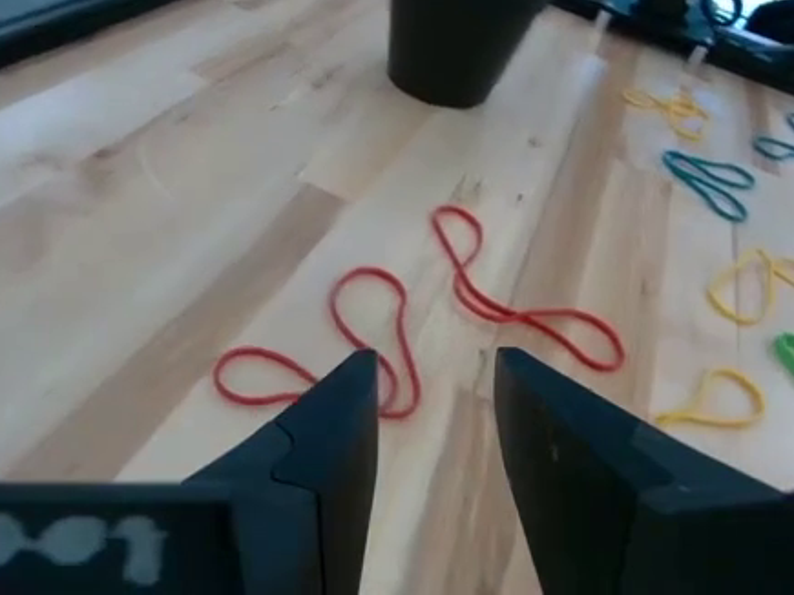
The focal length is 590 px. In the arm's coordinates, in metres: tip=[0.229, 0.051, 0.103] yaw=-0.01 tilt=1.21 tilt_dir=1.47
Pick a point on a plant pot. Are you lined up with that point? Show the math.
Plant pot: at (468, 0)
Going straight down, the gripper lands: below the image
Error right in the image: about 0.045 m
Error up in the image: about 0.326 m
Image right, in the arm's axes = (cos(yaw), sin(yaw)) = (cos(-0.01), sin(-0.01)) = (1.000, -0.010)
Image up, in the arm's axes = (-sin(yaw), cos(yaw)) = (0.010, 1.000)
Move = error right * image right + error up * image up = 0.045 * (1.000, -0.010) + 0.326 * (0.010, 1.000) = (0.048, 0.326) m
Target = tip + move = (0.229, 0.051) + (0.048, 0.326) = (0.277, 0.377) m
Distance to move = sqrt(0.048^2 + 0.326^2) = 0.330 m
Lined up (within 0.02 m)? 0.330 >= 0.02, so no
